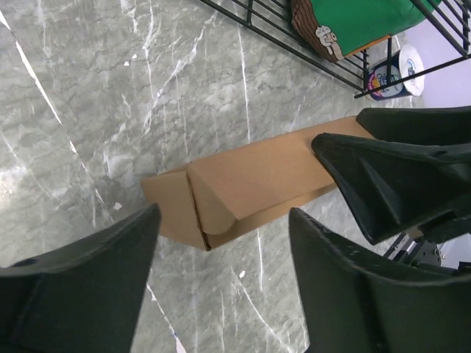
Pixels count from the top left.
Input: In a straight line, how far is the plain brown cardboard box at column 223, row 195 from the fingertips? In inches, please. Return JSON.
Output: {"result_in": 0.6}
